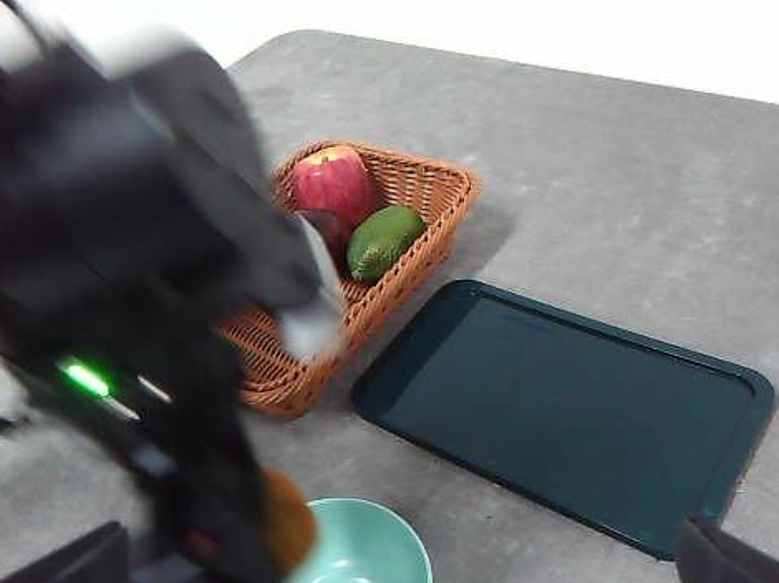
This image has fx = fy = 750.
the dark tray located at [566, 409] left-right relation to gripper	right
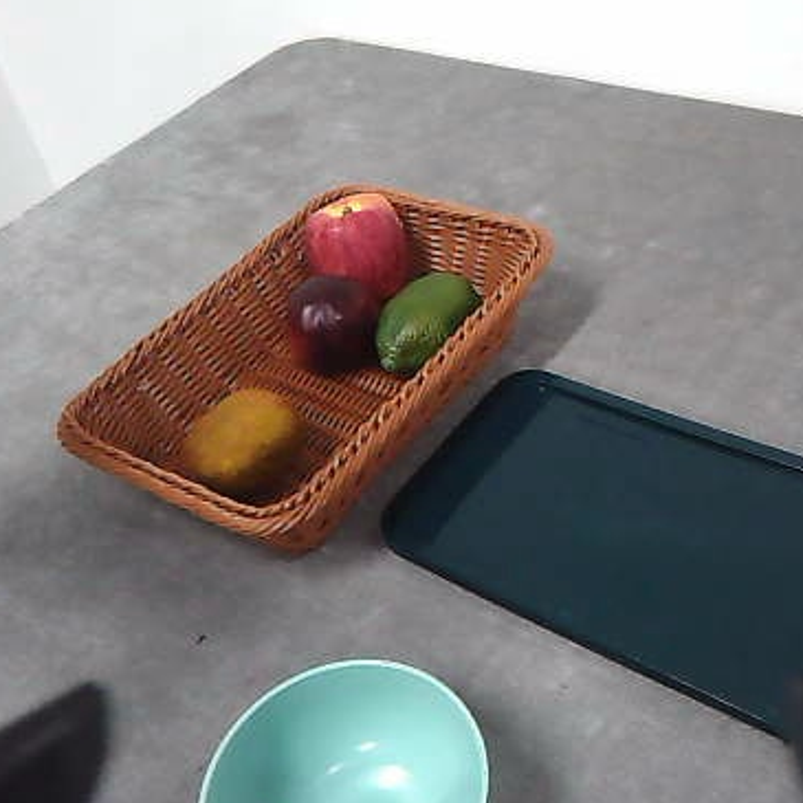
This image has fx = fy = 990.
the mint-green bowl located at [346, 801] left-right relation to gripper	left
